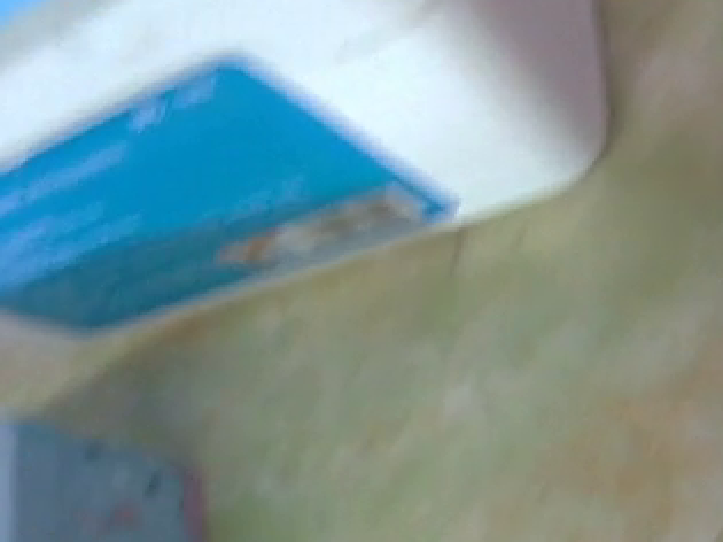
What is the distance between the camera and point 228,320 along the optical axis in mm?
363

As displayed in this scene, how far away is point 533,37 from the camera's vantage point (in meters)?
0.23

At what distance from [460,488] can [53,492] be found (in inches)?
4.82

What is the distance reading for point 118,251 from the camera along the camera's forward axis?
1.024ft

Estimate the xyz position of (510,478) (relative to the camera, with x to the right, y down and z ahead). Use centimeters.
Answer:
(4.4, 6.1, 26.0)

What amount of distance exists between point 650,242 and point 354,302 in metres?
0.11

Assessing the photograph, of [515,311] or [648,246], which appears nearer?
[648,246]

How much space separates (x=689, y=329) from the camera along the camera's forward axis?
24.1 centimetres

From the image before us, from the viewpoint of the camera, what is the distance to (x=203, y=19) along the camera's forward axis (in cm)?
19.3

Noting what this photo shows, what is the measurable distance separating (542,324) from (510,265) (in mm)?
25

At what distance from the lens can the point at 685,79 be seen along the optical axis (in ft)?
0.89

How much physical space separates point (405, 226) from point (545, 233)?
46 mm

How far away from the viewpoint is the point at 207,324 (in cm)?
37.0

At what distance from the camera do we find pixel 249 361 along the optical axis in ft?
1.14

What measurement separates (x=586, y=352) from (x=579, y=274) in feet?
0.08

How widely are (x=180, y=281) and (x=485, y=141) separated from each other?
0.459 feet

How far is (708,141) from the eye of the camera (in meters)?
0.26

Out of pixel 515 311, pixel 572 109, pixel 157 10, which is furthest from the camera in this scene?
pixel 515 311

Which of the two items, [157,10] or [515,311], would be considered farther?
[515,311]

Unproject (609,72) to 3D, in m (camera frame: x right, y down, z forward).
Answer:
(0.083, -0.067, 0.290)

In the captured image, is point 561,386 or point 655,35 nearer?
point 561,386

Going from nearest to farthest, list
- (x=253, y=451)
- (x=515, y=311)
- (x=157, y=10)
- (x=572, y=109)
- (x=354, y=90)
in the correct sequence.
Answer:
(x=157, y=10)
(x=354, y=90)
(x=572, y=109)
(x=515, y=311)
(x=253, y=451)

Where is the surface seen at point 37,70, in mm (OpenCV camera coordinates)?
(-71, -45, 209)
